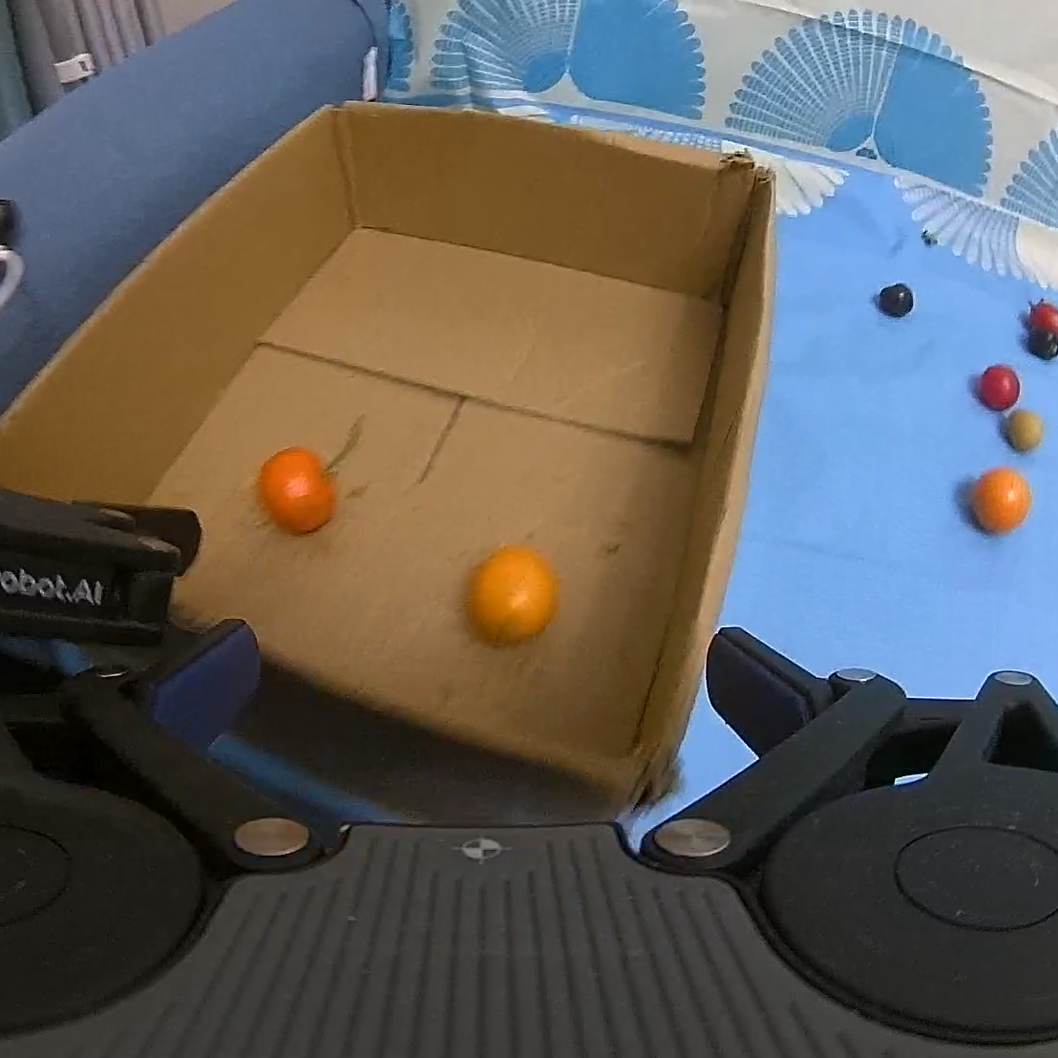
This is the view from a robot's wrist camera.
### More than 2cm wide: is that true of the tangerine seen at column 515, row 589?
1: Yes
2: No
1

### The tangerine seen at column 515, row 589 — depth?
1: 20.2cm
2: 28.9cm
3: 14.1cm
4: 9.9cm
2

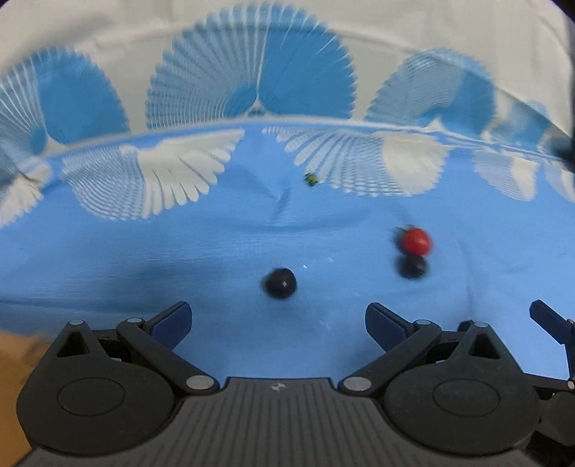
### More than 1.7cm wide: is that true of the dark fruit seen at column 280, row 282?
1: Yes
2: No
1

### The dark fruit seen at column 280, row 282 — depth?
1: 11.2cm
2: 2.9cm
3: 22.3cm
4: 5.7cm
3

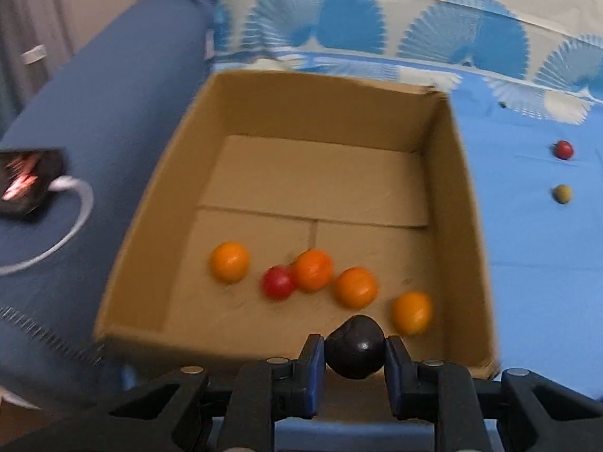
### More than 7cm wide: is that true of the small red fruit seen at column 277, row 281?
1: No
2: Yes
1

### The cardboard box seen at column 283, row 164 — depth?
1: 86.6cm
2: 47.7cm
2

